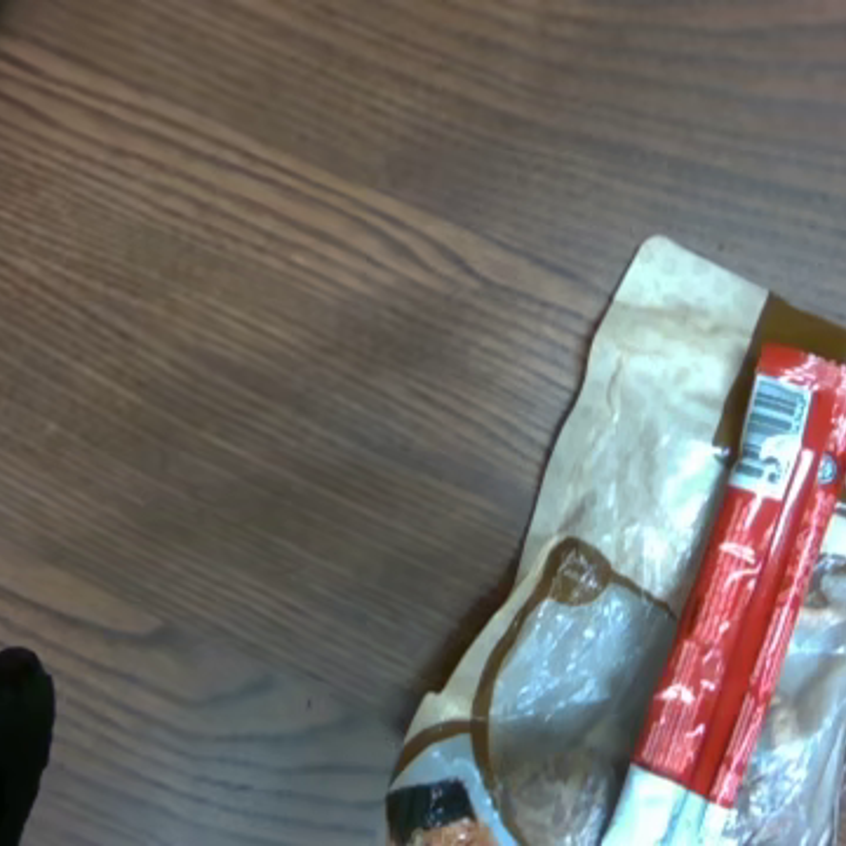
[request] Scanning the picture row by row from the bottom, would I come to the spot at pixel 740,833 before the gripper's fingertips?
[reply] yes
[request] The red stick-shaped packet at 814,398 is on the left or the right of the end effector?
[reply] right
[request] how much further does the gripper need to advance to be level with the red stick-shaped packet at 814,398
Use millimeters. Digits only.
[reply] 123
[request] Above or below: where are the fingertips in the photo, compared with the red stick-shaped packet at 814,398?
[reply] below
